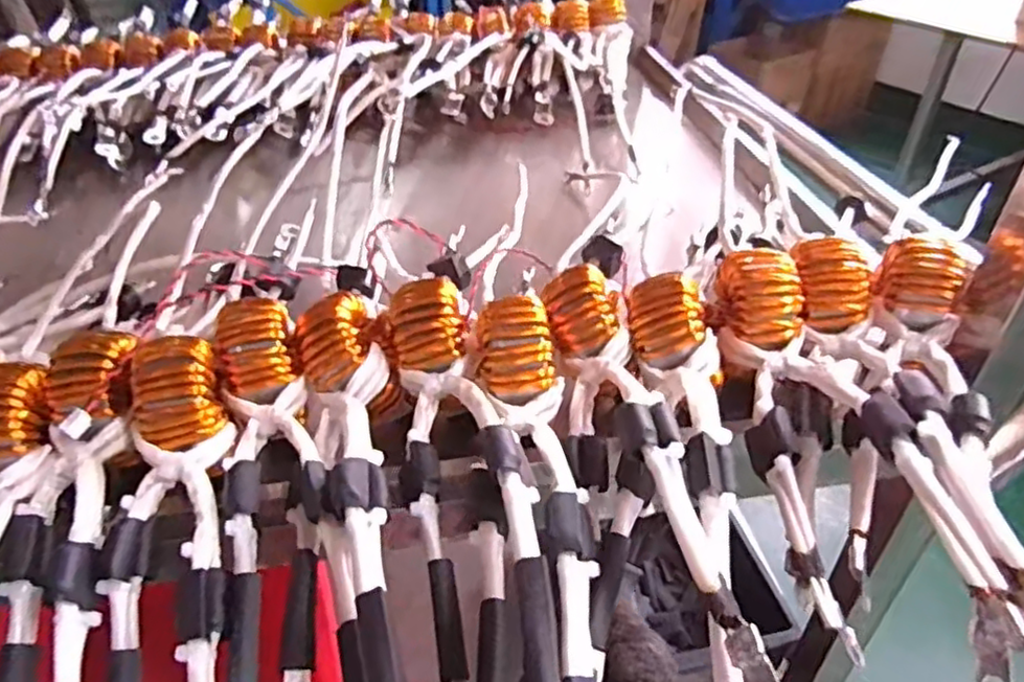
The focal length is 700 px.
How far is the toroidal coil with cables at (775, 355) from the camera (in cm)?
37.8
